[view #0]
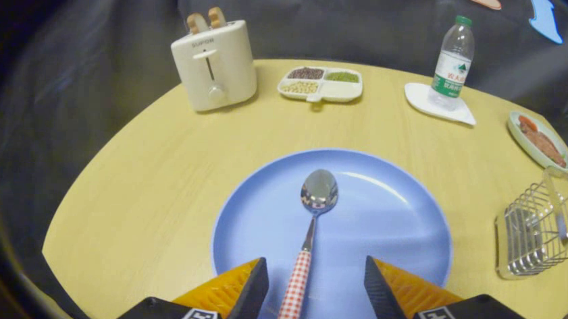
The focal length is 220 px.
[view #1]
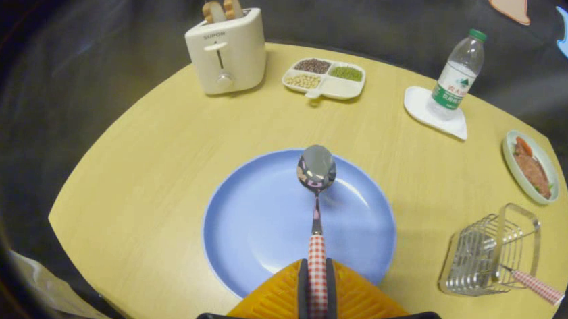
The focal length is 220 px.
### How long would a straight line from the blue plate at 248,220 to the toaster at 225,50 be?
around 12.8 in

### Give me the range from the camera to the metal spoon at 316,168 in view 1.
around 8.5 in

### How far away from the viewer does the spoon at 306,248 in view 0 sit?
around 6.4 in

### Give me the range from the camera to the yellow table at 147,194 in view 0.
around 10.8 in

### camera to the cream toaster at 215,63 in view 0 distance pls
around 13.0 in

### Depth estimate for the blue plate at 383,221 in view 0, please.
around 7.6 in

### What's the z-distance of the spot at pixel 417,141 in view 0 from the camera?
around 11.2 in

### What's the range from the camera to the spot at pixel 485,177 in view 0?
around 8.5 in

